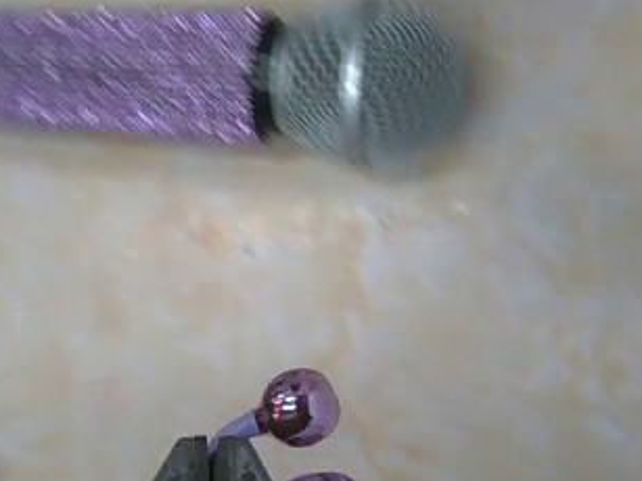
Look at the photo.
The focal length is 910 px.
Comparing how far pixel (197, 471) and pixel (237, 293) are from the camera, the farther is pixel (237, 293).
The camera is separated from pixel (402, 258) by 30.6 centimeters.
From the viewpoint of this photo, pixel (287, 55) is 27.4 centimeters away.
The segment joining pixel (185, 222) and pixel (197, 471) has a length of 20.7 centimeters.
